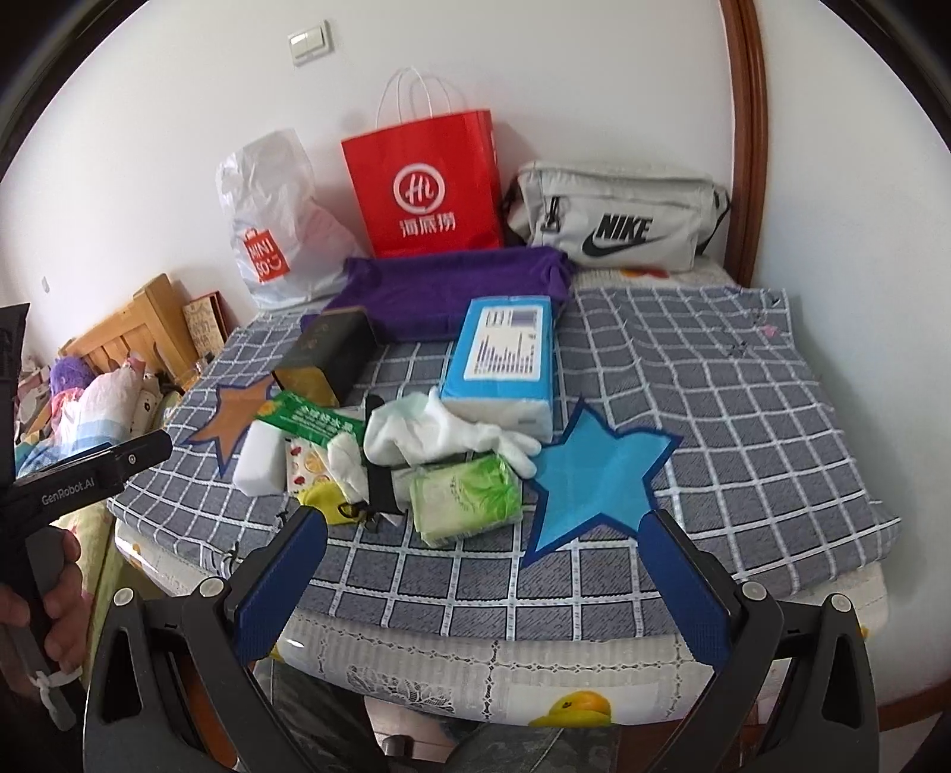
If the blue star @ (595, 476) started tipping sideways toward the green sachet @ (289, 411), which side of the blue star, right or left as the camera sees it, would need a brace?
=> left
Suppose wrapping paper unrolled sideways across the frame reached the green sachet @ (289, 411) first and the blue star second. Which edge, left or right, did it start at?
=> left
